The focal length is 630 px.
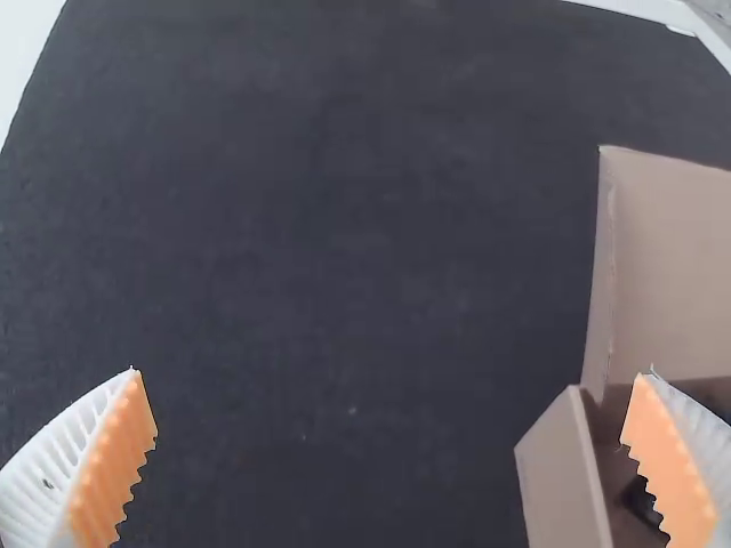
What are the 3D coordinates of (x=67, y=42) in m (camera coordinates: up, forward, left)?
(0.279, 0.578, 0.374)

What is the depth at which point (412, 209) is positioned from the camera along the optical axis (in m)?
0.502

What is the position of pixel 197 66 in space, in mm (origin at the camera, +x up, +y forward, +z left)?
(220, 574, 199)

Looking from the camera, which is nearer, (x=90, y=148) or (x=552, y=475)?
(x=552, y=475)

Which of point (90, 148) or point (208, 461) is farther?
point (90, 148)

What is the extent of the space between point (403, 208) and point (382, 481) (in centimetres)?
22.7

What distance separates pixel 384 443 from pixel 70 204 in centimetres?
30.7

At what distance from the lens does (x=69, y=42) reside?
578 mm

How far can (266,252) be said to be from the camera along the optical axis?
1.469ft

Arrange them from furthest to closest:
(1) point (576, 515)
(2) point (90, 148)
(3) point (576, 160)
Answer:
(3) point (576, 160) > (2) point (90, 148) > (1) point (576, 515)

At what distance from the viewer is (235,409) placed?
0.371 meters

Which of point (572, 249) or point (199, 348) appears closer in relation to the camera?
point (199, 348)

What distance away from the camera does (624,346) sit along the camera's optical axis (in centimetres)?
32.4

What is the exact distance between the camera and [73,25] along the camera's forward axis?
602 mm

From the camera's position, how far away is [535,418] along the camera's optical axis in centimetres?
40.7

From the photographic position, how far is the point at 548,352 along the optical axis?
17.41 inches

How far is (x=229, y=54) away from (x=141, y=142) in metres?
0.161

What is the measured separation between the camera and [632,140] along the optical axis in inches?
25.13

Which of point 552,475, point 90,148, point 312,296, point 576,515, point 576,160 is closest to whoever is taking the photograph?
point 576,515

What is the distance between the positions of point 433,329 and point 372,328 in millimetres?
42

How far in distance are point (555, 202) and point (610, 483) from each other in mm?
264

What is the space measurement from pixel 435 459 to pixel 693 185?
22.8 cm

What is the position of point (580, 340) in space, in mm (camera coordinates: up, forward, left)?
(-41, 453, -140)
